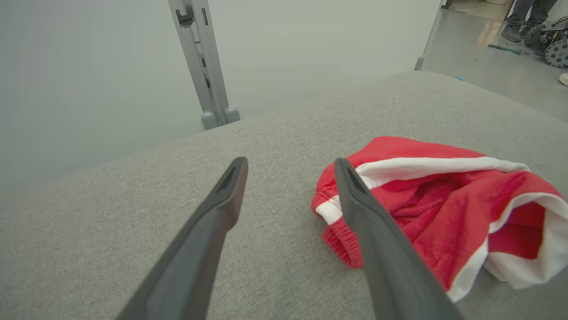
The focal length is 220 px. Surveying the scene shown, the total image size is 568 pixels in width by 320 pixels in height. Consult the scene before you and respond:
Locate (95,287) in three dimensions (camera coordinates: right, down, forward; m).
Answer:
(-0.160, 0.114, 0.174)

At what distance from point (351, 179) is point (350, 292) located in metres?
0.131

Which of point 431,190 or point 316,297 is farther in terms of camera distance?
point 431,190

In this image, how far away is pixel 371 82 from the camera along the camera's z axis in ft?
1.621

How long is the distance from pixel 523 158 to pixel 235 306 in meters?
0.402

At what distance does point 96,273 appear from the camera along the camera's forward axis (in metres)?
0.183

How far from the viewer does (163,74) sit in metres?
0.527

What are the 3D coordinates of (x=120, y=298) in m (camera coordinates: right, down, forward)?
(-0.133, 0.118, 0.168)

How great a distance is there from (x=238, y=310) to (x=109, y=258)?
0.133 meters

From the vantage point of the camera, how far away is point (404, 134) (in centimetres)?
32.2

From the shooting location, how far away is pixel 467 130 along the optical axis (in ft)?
1.076

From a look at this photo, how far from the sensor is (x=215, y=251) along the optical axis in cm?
7.0

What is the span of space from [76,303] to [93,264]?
33 millimetres

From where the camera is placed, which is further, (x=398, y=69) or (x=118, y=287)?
(x=398, y=69)

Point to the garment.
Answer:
(435,209)

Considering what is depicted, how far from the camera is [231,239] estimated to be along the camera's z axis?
0.670 ft

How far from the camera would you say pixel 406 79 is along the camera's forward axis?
50.2 centimetres

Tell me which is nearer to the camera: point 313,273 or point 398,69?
point 313,273
